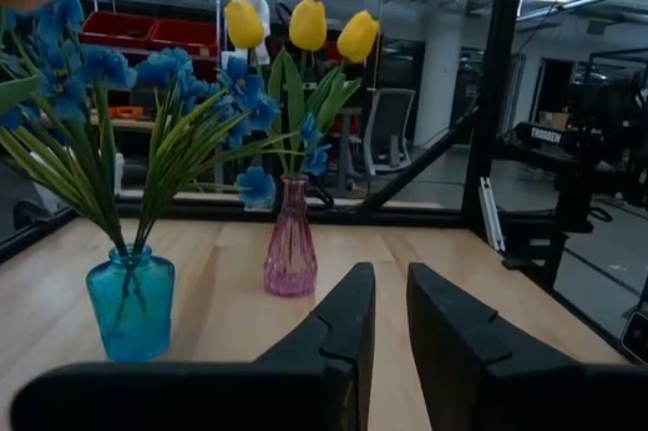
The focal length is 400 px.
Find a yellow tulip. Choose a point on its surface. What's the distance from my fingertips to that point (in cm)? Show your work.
Where the fingertips would meet: at (396, 284), depth ≈ 11.0 cm
Yellow tulip: at (244, 24), depth ≈ 40.2 cm
Forward = object depth - fingertip depth = 40.2 - 11.0 = 29.2 cm
Right of the fingertips ≈ -12.5 cm
Down from the fingertips ≈ -21.0 cm
Total distance = √(forward² + right² + down²) = √(29.2² + (-12.5)² + (-21.0)²) = 38.1 cm
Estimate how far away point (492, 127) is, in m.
0.754
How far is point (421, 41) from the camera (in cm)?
529.7
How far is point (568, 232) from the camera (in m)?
0.852
